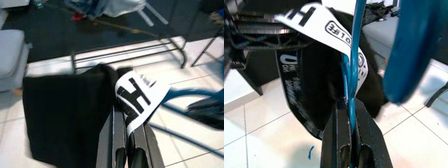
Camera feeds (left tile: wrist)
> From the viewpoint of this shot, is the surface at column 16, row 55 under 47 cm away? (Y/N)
N
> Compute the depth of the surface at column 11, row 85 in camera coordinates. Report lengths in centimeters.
about 90.6 cm
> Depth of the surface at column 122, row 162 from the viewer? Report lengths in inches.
about 2.4 in
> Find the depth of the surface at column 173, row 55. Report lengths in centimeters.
about 131.5 cm
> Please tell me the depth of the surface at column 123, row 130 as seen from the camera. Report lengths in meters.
about 0.072 m
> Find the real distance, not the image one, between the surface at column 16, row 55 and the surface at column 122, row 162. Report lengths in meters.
about 1.077 m
